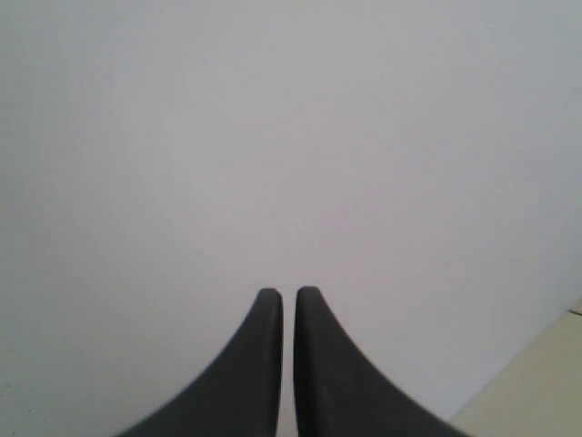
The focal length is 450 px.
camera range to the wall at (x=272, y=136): 56.0cm
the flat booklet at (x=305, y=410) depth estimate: Flat booklet not found
